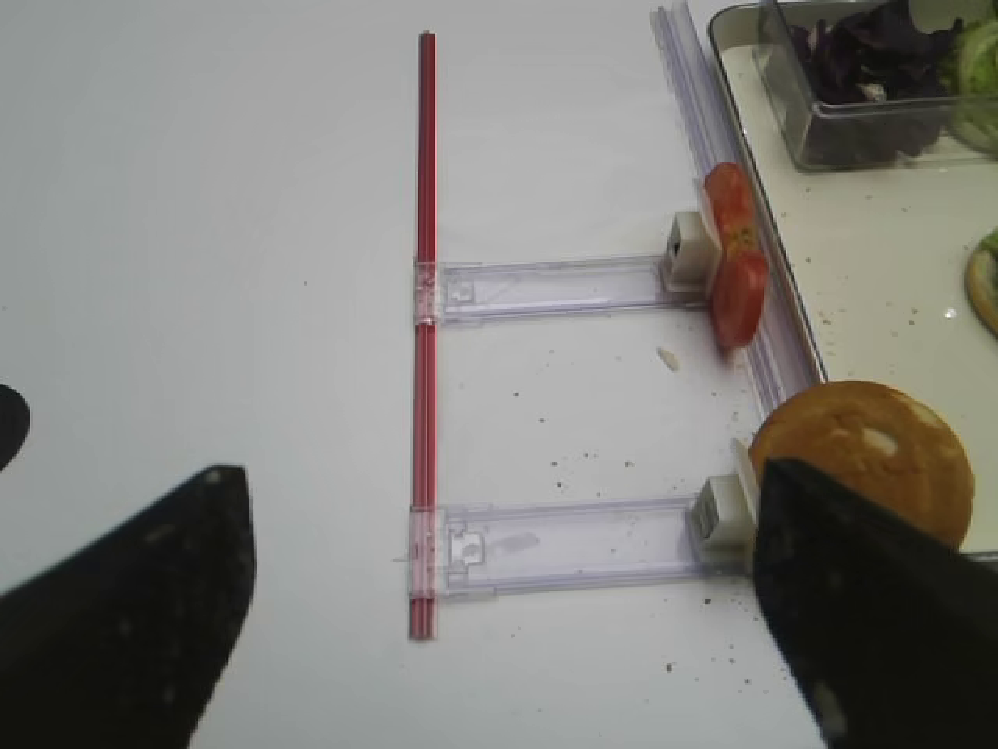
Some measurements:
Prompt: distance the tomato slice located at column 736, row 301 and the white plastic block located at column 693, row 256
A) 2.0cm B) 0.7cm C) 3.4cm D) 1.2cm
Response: C

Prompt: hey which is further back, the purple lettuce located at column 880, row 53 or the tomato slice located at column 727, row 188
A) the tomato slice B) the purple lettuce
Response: B

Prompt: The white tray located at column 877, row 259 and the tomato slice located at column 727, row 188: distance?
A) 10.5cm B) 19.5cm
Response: A

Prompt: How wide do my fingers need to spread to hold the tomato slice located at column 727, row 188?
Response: 1.9cm

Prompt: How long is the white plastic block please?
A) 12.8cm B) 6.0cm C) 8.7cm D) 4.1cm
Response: D

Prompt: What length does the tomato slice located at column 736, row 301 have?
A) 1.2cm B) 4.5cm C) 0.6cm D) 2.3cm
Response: B

